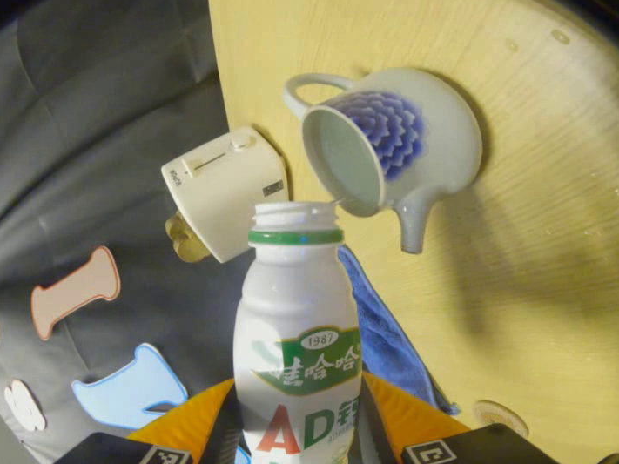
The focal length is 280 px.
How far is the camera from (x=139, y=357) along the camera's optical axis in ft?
1.500

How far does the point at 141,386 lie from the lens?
16.79 inches

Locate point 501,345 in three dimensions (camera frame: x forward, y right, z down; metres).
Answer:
(0.172, 0.163, 0.100)

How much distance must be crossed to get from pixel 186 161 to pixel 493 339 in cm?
47.8

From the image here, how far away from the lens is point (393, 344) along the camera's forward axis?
361mm

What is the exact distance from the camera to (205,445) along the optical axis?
0.064m

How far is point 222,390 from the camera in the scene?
0.358 feet

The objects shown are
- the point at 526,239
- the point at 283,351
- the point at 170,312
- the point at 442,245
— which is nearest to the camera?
the point at 283,351

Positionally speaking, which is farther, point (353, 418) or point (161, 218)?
point (161, 218)

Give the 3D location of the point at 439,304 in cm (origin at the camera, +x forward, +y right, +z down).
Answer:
(24.2, 12.8, 7.6)

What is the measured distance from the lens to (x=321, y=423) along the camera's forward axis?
87 millimetres

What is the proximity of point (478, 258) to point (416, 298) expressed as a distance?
12.8cm

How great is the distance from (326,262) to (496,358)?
212 millimetres

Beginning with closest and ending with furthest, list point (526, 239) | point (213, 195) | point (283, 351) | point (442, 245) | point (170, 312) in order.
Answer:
1. point (283, 351)
2. point (526, 239)
3. point (442, 245)
4. point (213, 195)
5. point (170, 312)

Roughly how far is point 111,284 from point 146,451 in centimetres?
64.4

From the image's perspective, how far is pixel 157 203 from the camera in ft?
2.080

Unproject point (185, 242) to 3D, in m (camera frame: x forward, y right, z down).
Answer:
(0.473, -0.226, 0.018)

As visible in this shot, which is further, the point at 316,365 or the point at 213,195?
the point at 213,195

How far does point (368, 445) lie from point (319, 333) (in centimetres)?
5.5

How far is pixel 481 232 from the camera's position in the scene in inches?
6.17

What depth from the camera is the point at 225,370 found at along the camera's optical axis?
47.1cm

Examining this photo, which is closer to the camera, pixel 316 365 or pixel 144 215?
pixel 316 365

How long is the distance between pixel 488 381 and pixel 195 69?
86.6cm
